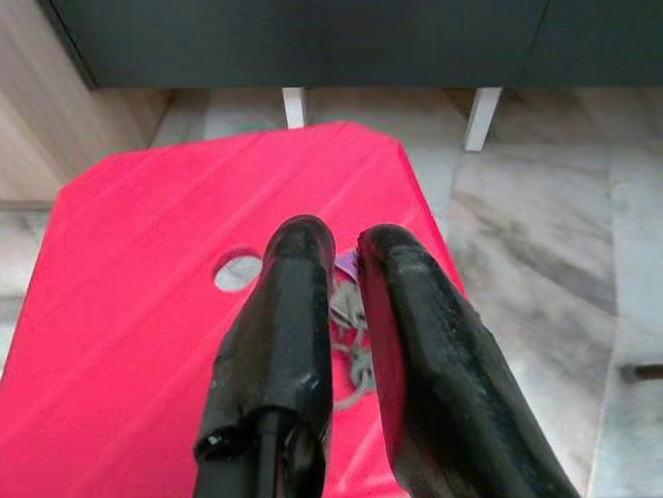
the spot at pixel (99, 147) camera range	836 millimetres
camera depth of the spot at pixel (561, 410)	620 millimetres
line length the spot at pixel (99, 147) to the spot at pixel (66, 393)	742 millimetres
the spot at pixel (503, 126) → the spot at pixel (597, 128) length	221 millimetres
